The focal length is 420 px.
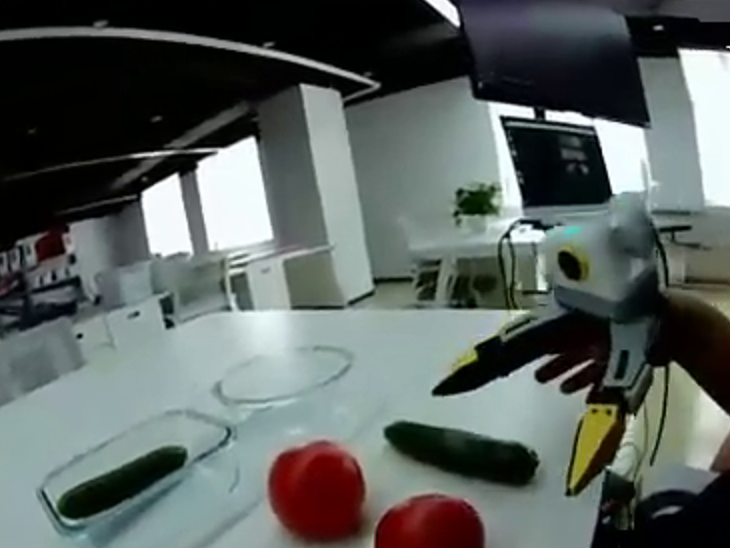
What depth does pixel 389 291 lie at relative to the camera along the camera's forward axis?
4.884 m

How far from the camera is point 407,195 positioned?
16.796 feet

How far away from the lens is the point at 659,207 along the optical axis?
360.7cm

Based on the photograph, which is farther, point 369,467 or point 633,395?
point 369,467

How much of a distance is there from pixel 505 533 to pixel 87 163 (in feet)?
19.303

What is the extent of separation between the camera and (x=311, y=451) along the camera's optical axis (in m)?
0.289

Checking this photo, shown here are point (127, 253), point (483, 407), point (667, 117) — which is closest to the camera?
point (483, 407)

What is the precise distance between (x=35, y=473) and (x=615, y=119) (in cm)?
136.4

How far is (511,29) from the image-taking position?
0.781 meters

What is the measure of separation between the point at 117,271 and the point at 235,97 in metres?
2.900

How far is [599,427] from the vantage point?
0.665ft

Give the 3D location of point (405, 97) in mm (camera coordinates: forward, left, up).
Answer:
(4908, -483, 2207)

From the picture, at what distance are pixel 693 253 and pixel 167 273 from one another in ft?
15.613

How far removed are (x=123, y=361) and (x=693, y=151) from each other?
16.123 feet

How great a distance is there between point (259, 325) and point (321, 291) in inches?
131.26

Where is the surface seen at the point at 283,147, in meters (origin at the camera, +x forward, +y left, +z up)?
(4.452, 0.875, 1.414)

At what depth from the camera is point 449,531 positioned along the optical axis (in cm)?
20.0

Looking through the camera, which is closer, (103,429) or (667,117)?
(103,429)

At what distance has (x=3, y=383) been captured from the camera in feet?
2.612

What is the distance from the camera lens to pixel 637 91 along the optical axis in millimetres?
906

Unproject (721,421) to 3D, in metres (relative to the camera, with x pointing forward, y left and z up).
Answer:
(1.351, -1.656, -0.562)

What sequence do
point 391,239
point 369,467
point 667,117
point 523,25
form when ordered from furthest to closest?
point 391,239 → point 667,117 → point 523,25 → point 369,467

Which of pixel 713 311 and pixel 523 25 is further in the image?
pixel 523 25
